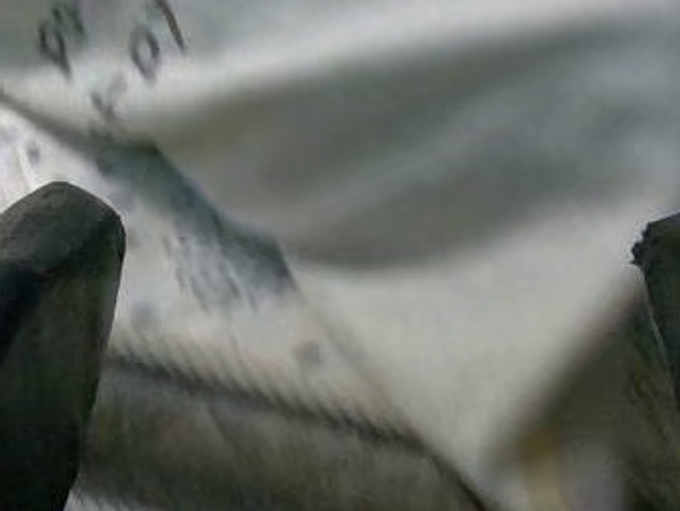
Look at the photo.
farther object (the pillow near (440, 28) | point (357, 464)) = point (357, 464)
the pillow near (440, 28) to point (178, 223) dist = 13.1 cm
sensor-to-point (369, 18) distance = 18.6 cm
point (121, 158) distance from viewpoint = 28.4 cm
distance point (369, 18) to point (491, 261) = 6.3 cm
